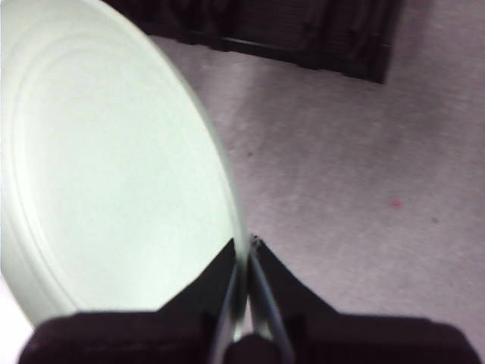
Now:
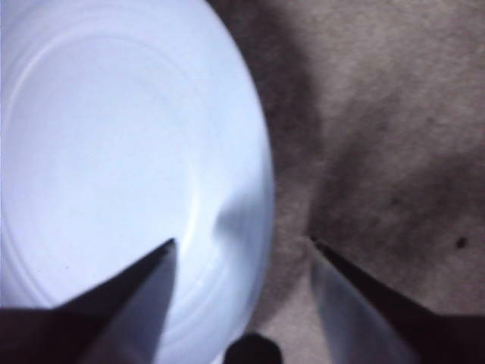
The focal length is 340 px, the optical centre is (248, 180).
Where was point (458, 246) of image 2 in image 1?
[248, 155]
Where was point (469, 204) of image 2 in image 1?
[249, 143]
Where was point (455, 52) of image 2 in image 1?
[237, 105]
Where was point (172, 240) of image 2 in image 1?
on the gripper
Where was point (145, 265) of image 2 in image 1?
on the gripper
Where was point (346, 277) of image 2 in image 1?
on the gripper
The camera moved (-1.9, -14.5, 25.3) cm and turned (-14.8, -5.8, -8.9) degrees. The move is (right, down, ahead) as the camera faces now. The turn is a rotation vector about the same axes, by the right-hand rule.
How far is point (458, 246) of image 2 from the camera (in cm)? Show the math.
Match in image 1: (248, 155)
Lens distortion: small
Without the rotation = (248, 155) rotated by (14.8, 5.8, 8.9) degrees = (295, 66)
Parallax in y = 66 - 246 = -180 px
Pixels from centre = 66 - 180 = -114 px
Depth = (focal length * move down - pixels from centre * move ahead) / parallax = (340 * (-14.5) - (-114) * 25.3) / (-180) = (-4930 - (-2884.2)) / (-180) = -2045.8 / (-180) = 11.4 cm
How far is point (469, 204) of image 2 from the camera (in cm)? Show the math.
Match in image 1: (249, 143)
Lens distortion: small
Without the rotation = (249, 143) rotated by (14.8, 5.8, 8.9) degrees = (298, 53)
Parallax in x = 298 - 469 = -171 px
Pixels from centre = 298 - 248 = 50 px
Depth = (focal length * move right - pixels from centre * move ahead) / parallax = (340 * (-1.9) - 50 * 25.3) / (-171) = (-646 - 1265) / (-171) = -1911 / (-171) = 11.2 cm
